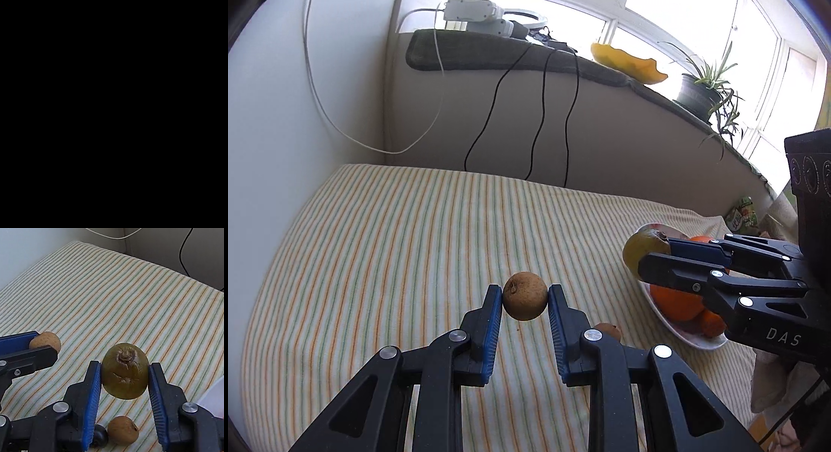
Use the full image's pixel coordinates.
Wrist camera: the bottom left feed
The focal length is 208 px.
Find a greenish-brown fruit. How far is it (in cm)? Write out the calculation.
Position in the image: (125, 376)
Endpoints: (101, 370), (148, 372)
Span in pixels = √((148 - 101)² + (372 - 370)²) = 47 px
Physical span ≈ 2.7 cm
Distance = focal length × physical span / span in pixels = 208 × 2.7 / 47 = 11.9 cm
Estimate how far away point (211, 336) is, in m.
0.225
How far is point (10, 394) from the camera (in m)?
0.201
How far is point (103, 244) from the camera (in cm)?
51.3
